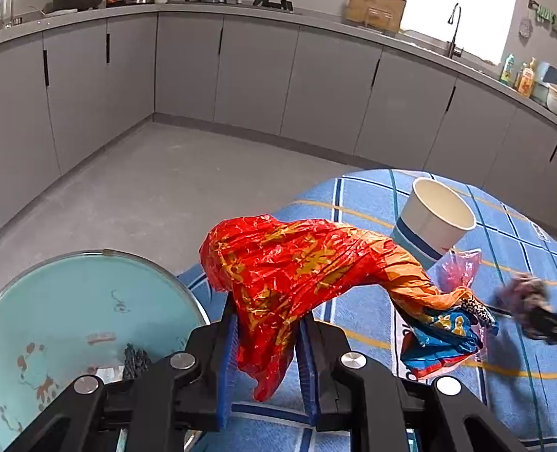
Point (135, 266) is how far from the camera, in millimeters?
Around 270mm.

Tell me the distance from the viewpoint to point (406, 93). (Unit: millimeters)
The camera is 1468mm from point (406, 93).

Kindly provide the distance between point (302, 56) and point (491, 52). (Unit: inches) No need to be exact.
About 56in apart.

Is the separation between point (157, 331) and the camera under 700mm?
Yes.

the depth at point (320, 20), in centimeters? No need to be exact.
The depth is 132cm.

